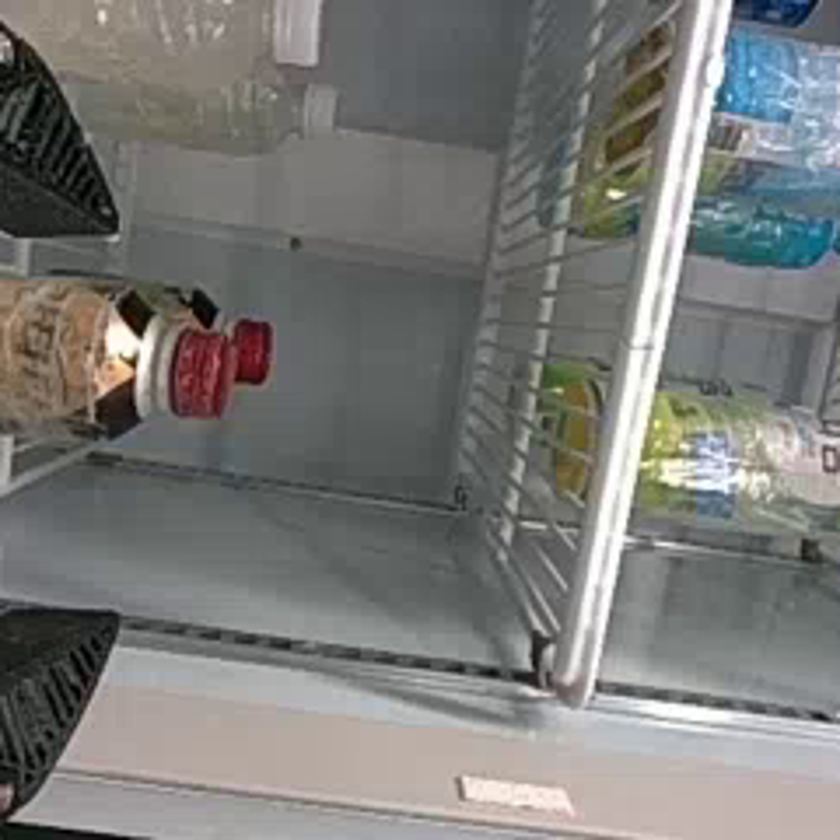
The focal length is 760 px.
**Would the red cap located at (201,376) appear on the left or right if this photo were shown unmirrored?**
Left

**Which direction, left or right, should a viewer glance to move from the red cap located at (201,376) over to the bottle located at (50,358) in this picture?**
Left

